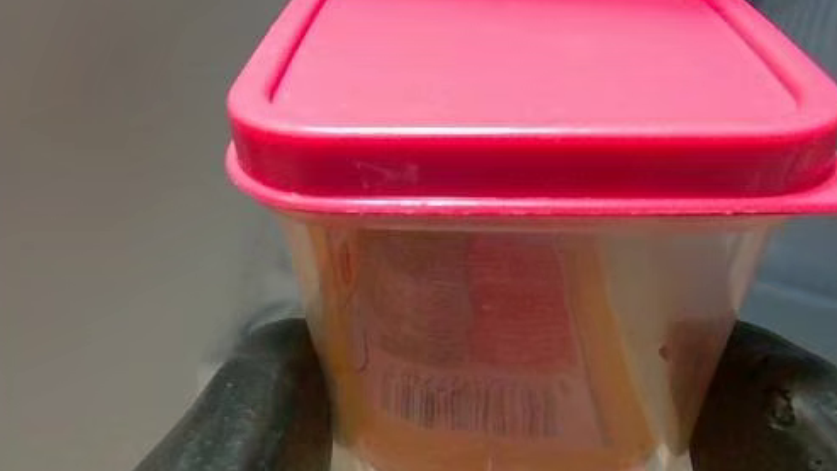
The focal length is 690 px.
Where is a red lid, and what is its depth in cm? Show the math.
Location: (442, 75)
Edges: (241, 74), (822, 74)
Apparent size = 822 - 241 = 581 px
Physical size ~ 6.2 cm
Depth = focal length * physical size / apparent size = 690 * 6.2 / 581 = 7.4 cm
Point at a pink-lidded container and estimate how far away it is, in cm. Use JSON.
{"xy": [528, 152], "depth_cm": 6.1}
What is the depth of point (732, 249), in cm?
6.8
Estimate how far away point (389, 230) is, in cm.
7.1
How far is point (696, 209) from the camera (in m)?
0.06
